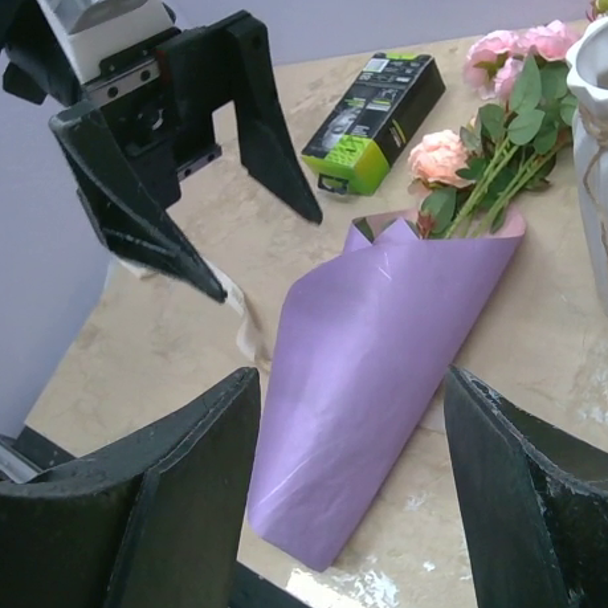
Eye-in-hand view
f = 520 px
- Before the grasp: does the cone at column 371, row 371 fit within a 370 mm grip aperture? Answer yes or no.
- Yes.
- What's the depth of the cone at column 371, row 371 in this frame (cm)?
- 42.6 cm.
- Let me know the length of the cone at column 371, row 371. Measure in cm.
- 26.4 cm.
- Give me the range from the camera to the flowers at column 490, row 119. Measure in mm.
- 529 mm.
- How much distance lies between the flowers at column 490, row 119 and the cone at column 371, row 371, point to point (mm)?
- 294 mm.
